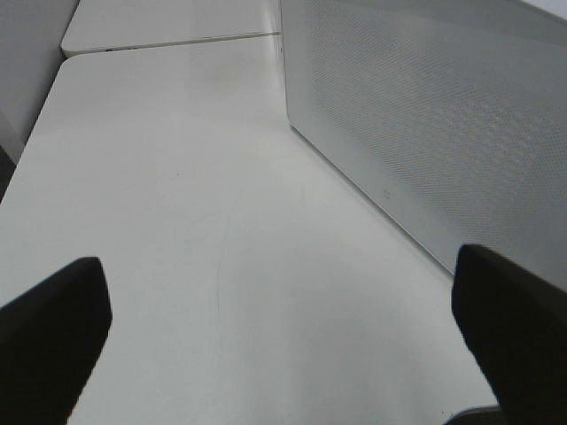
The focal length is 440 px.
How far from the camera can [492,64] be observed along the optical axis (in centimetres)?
26.5

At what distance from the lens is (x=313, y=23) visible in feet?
1.345

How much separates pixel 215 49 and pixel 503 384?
0.671 meters

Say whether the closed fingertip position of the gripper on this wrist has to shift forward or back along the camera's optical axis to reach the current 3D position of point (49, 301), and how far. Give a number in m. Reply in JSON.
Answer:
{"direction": "back", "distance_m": 0.027}

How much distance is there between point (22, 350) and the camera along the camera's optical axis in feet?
0.276

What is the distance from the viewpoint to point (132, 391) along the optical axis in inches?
13.87

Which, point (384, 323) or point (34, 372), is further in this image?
point (384, 323)

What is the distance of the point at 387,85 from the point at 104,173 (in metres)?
0.348

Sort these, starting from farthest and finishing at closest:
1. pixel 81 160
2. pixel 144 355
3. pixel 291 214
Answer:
pixel 81 160 → pixel 291 214 → pixel 144 355

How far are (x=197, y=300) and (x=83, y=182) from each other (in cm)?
22.4

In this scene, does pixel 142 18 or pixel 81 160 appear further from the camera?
pixel 142 18

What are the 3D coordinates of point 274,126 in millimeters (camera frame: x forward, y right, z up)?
(557, -10, 85)

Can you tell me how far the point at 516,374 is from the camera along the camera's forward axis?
0.096 m

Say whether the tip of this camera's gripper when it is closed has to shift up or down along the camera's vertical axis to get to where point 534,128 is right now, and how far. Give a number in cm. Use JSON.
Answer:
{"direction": "up", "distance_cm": 6.9}

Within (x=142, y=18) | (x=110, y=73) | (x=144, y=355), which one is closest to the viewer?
(x=144, y=355)

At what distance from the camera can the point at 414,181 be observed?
0.382 m

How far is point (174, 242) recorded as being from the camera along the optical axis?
44.8cm

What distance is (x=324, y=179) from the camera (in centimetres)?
48.8

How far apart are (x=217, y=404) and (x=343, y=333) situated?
115mm

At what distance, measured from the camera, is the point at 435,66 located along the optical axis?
0.304 metres

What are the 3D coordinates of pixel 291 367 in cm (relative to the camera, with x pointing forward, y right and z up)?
(35.5, 0.7, -14.0)

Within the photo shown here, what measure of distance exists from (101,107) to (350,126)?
14.67 inches

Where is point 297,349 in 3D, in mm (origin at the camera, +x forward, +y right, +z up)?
(364, 13, -129)

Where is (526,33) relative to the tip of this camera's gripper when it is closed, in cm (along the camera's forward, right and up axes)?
(11.7, 13.2, 11.8)

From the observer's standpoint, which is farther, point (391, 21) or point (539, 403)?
point (391, 21)

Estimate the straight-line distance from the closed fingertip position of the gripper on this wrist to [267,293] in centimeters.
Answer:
28.6

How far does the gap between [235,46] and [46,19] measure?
0.305 metres
